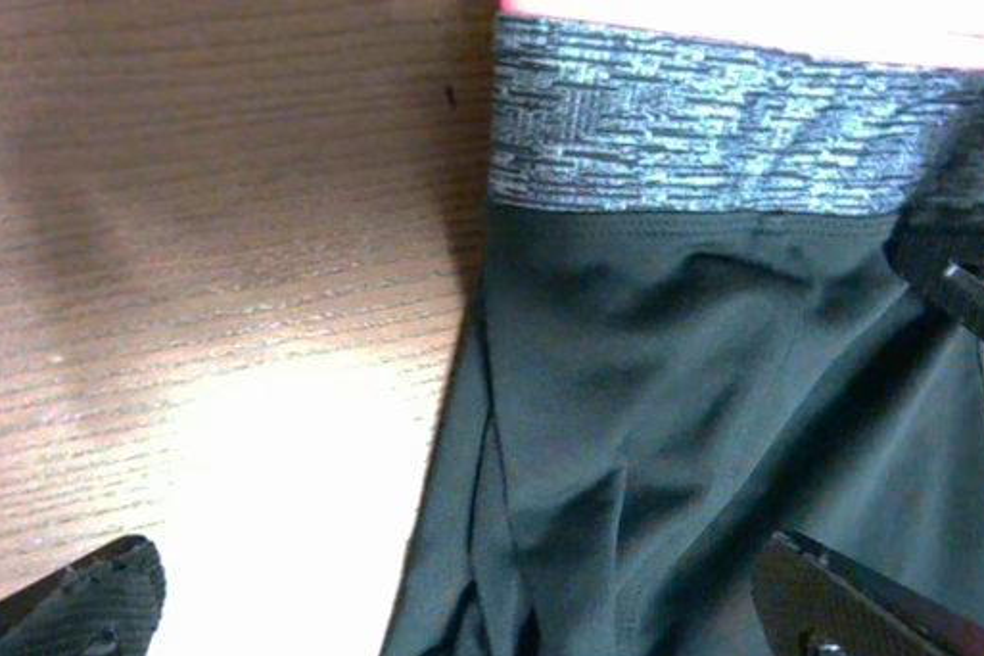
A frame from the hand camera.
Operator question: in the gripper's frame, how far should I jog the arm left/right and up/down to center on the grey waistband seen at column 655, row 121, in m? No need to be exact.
Right 0.05 metres, then up 0.05 metres.
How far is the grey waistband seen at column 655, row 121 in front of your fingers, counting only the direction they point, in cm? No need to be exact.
9 centimetres.
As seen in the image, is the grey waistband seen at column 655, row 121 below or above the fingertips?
Above.
